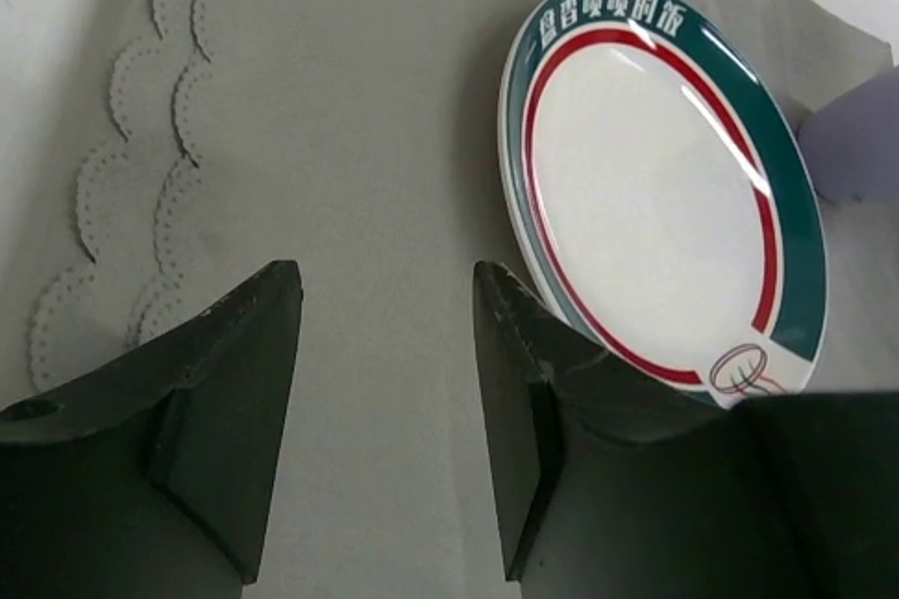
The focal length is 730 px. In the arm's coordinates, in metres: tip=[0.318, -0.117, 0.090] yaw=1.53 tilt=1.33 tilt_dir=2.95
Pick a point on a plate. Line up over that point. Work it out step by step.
Plate: pixel (661, 196)
Where the gripper would land: (262, 343)
Gap right in the picture ≈ 0.175 m
Gap up in the picture ≈ 0.081 m
Picture right, in the arm's axes = (cos(yaw), sin(yaw)) = (cos(1.53), sin(1.53)) = (0.041, 0.999)
Picture up, in the arm's axes = (-sin(yaw), cos(yaw)) = (-0.999, 0.041)
Move = gap right * picture right + gap up * picture up = 0.175 * (0.041, 0.999) + 0.081 * (-0.999, 0.041) = (-0.074, 0.178) m
Target = tip + move = (0.318, -0.117) + (-0.074, 0.178) = (0.244, 0.061) m
Distance to move = sqrt((-0.074)^2 + 0.178^2) = 0.193 m
Lined up before the move (within 0.02 m)? 0.193 >= 0.02, so no
